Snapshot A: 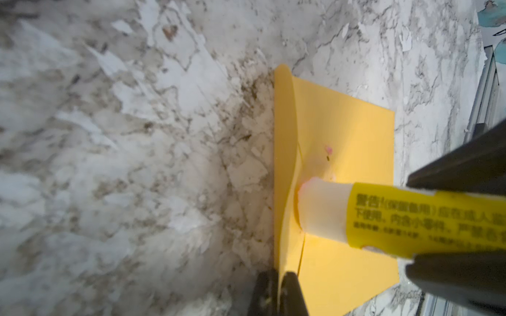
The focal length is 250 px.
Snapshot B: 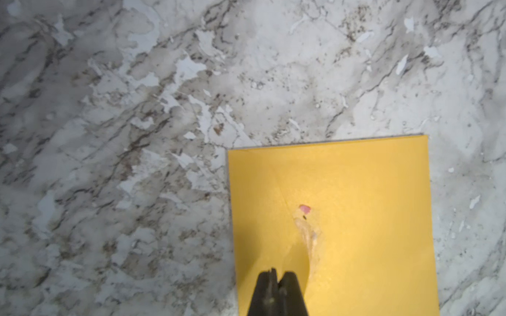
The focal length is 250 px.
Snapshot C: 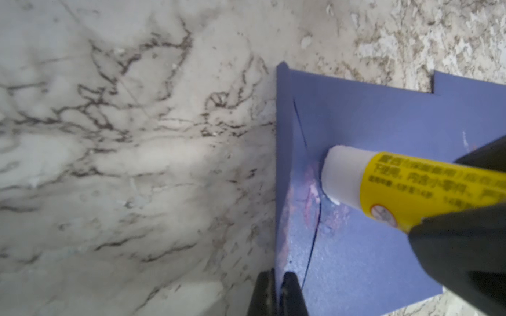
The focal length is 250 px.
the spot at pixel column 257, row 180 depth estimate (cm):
10.0
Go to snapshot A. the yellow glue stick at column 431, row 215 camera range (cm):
6.7
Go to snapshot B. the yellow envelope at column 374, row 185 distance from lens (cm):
12.8
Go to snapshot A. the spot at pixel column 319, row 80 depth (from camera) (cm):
12.3
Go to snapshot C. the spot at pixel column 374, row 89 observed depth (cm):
11.8
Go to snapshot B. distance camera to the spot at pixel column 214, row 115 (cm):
11.9
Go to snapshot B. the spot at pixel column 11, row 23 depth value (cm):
10.8
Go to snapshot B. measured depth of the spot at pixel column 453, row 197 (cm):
13.5
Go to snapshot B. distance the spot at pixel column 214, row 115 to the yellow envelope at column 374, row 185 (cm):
8.9
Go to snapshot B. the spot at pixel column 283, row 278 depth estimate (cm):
9.0
